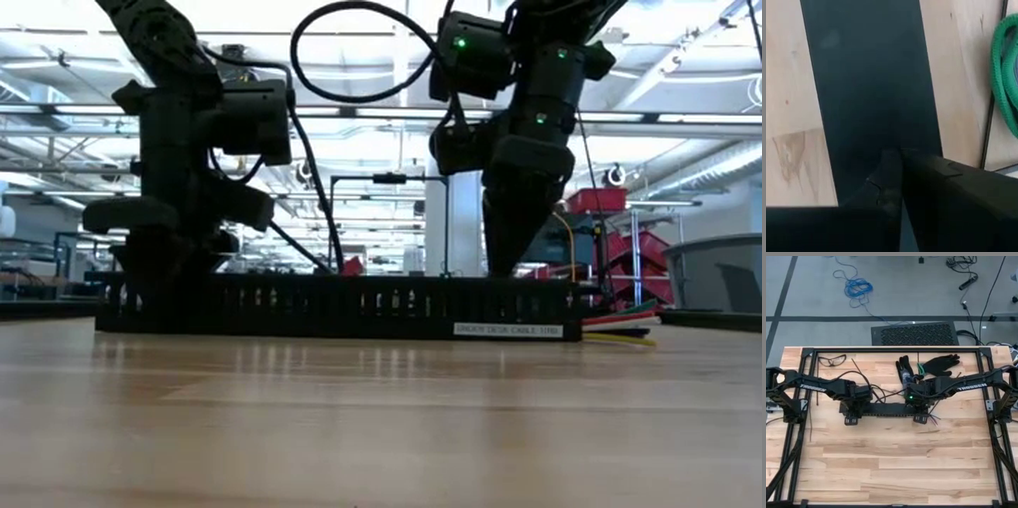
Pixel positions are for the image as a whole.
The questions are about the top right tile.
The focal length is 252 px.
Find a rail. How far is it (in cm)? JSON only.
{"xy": [864, 75], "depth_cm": 15.7}
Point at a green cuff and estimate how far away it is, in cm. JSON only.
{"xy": [1008, 86], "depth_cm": 14.4}
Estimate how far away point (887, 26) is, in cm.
15.4
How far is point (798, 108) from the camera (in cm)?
15.9
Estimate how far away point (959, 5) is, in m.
0.154
